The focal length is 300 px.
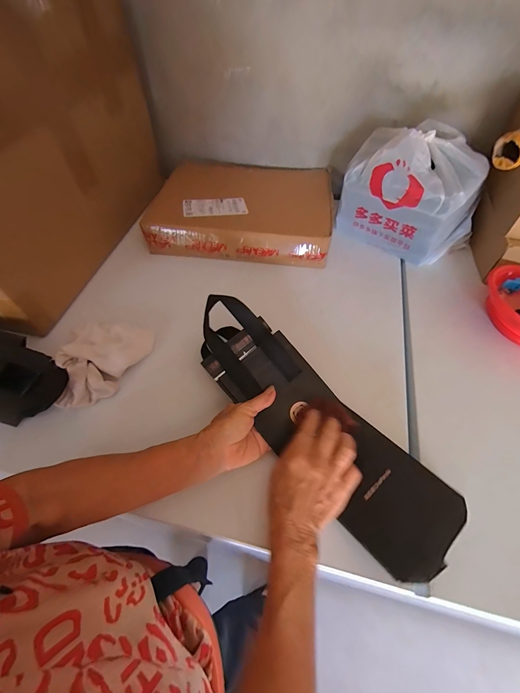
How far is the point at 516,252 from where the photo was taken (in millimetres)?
520

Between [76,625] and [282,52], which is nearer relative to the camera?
[76,625]

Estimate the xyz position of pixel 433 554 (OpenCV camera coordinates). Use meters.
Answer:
(0.179, 0.214, 0.309)

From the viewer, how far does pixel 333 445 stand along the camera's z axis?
13.46 inches

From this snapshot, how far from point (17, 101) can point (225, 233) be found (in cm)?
33.3

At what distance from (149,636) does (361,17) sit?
0.953 m

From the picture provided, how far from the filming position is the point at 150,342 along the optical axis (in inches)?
19.08

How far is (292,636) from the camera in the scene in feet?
0.818

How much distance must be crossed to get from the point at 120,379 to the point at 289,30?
2.340 ft

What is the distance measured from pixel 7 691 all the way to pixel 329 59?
910 mm

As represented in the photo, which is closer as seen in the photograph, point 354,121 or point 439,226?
point 439,226

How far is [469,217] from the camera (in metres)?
0.597

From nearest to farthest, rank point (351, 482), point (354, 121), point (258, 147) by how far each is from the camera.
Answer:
point (351, 482) < point (354, 121) < point (258, 147)

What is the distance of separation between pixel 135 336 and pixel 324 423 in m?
0.314

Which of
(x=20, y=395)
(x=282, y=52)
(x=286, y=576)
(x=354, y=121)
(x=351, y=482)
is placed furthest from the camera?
(x=354, y=121)

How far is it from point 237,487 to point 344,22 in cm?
81.4

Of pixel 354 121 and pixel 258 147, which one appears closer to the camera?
pixel 354 121

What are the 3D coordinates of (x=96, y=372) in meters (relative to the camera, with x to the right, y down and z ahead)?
(-0.235, 0.038, 0.433)

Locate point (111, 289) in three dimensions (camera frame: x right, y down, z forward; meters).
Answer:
(-0.286, -0.110, 0.581)

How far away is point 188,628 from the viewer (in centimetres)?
34.5

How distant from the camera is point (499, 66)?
1.799ft

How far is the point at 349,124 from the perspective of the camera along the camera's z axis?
0.678m

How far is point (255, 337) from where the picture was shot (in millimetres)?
418
